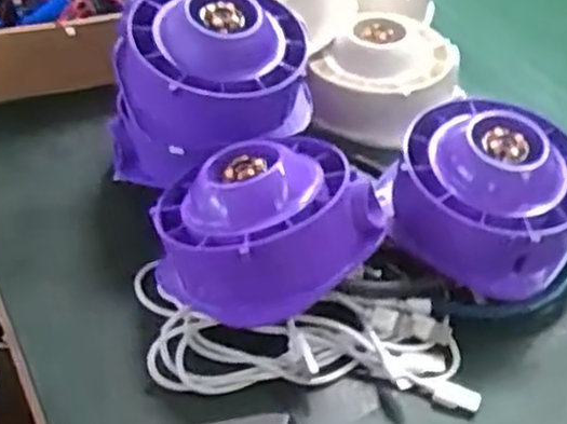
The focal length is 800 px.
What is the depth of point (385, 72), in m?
0.666
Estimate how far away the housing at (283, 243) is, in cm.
52.7
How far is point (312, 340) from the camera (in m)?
0.489
